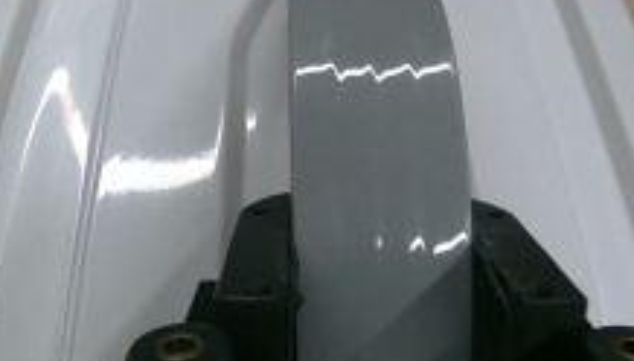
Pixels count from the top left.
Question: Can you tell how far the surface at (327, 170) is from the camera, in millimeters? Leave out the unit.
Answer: 90

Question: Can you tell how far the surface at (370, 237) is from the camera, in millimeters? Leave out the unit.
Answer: 87

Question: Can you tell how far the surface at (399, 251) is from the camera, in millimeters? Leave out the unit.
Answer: 87

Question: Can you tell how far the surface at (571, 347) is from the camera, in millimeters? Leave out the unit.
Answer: 73

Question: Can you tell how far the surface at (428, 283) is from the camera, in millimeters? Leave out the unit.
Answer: 87

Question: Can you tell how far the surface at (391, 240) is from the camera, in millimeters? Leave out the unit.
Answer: 87

